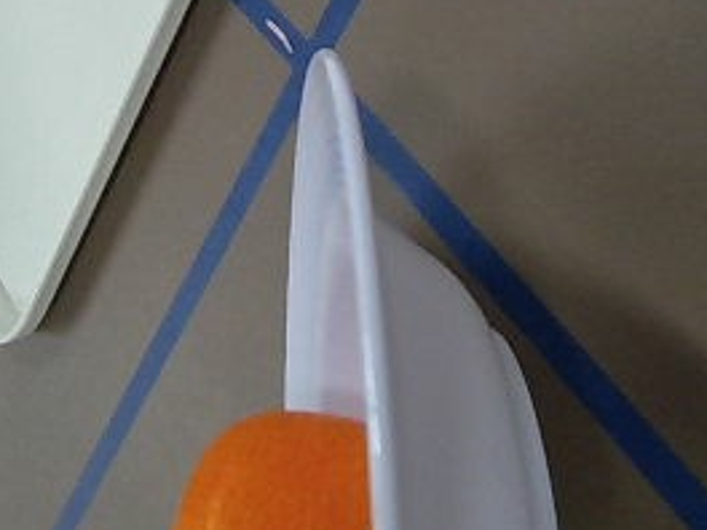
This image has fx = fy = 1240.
the point at 199,384 or the point at 378,169 nearer to camera
Use a full sentence. Comparing how far the point at 199,384 and the point at 378,169 are from the camera, the nearer is the point at 378,169.
the point at 140,204 or the point at 694,76 nearer to camera
Use a full sentence. Between the point at 140,204 and the point at 694,76, the lens is nearest to the point at 694,76.
Which of these is closer to the viewer: the point at 178,295 or the point at 681,469? Use a full sentence. Between the point at 178,295 and the point at 681,469, the one that comes first in depth is the point at 681,469.
Estimate the camera's range to the point at 175,451. Use a full sentence. From the lens, the point at 175,451 is about 16.5 inches away.
